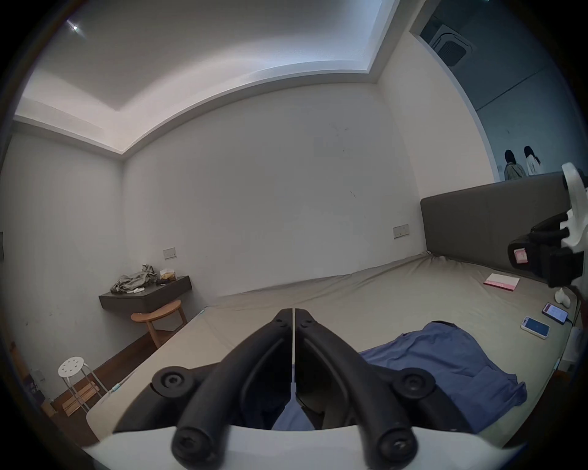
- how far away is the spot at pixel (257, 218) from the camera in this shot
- 4.6 feet
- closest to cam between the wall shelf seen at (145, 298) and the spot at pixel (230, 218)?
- the wall shelf seen at (145, 298)
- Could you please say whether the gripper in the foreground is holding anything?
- The gripper in the foreground does not appear to be holding anything.
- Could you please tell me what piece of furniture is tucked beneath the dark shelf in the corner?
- A wooden stool is tucked beneath the dark corner shelf.
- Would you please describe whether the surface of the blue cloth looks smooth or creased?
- The surface of the blue cloth looks creased.
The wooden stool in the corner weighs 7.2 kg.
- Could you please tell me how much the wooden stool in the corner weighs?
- The wooden stool in the corner weighs 7.2 kg.
